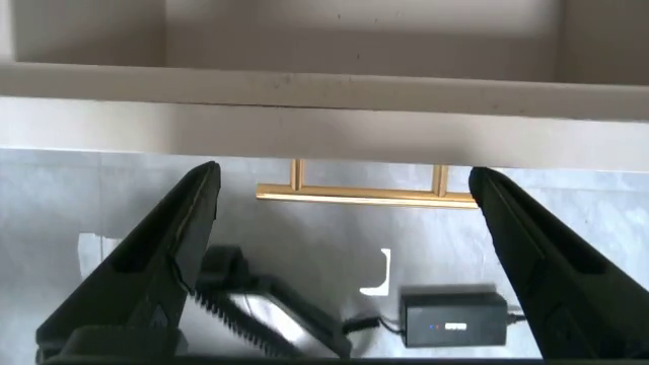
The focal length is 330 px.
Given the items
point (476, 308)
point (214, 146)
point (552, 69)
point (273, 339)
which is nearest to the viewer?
point (214, 146)

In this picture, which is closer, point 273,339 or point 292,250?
point 273,339

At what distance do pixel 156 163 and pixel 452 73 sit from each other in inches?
24.84

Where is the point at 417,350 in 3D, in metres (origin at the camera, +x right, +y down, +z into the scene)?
(0.206, 0.368, 0.730)

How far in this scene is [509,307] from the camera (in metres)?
0.731

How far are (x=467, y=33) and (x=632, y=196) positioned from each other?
705 mm

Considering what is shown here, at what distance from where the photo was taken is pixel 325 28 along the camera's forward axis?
27.6 centimetres

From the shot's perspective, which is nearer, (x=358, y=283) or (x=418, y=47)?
(x=418, y=47)

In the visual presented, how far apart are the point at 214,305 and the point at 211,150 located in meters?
0.380

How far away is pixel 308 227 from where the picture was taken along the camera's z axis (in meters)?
0.711

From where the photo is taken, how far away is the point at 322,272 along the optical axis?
0.733 metres

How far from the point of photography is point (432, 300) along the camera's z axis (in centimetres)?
72.3

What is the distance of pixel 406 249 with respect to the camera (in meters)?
0.720

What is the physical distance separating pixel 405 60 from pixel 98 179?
2.321ft

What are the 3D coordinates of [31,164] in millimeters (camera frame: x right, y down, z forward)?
(-631, -42, 710)

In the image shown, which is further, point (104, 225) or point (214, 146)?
point (104, 225)

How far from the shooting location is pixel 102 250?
737 millimetres

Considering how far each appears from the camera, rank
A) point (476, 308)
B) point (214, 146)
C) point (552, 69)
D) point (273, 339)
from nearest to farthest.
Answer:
point (214, 146), point (552, 69), point (273, 339), point (476, 308)

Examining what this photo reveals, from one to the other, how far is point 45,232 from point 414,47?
851 mm

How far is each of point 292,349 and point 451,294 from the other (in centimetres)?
42.7

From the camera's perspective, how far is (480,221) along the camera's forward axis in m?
0.715

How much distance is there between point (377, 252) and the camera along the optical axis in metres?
0.722

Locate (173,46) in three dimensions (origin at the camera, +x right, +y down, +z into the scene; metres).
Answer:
(-0.122, -0.112, 0.268)
